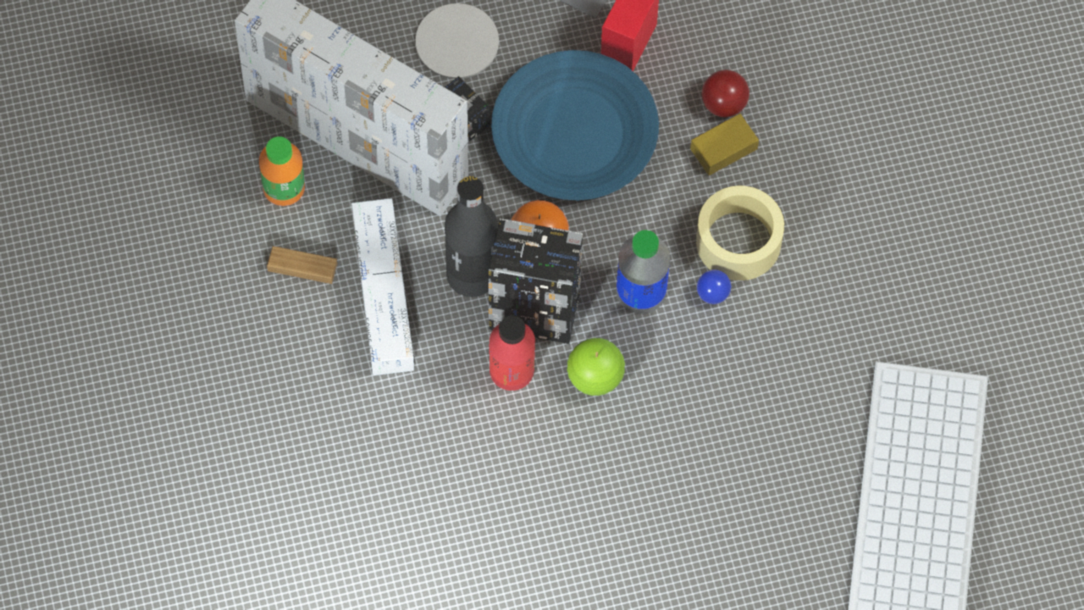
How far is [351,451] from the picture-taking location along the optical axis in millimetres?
4067

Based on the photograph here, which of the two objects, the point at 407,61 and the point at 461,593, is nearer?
the point at 461,593

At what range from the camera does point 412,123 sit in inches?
157.84

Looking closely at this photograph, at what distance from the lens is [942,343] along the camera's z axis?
4129 millimetres

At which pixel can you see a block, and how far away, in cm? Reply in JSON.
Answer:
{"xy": [724, 144], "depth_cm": 419.9}

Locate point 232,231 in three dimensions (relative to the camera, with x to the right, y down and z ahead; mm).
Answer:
(-364, -86, 4177)

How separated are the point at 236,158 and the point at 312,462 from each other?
397mm

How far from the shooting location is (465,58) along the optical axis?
4267mm

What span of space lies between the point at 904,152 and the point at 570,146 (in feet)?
1.302

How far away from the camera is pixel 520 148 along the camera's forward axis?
4.214 m

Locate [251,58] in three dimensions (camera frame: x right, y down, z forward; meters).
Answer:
(-0.338, -0.286, 4.127)

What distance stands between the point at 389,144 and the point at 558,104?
251 millimetres

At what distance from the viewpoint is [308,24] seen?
405.8cm

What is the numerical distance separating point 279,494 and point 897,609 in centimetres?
71.0

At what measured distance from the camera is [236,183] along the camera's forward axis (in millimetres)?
4202

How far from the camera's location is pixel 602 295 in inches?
163.35
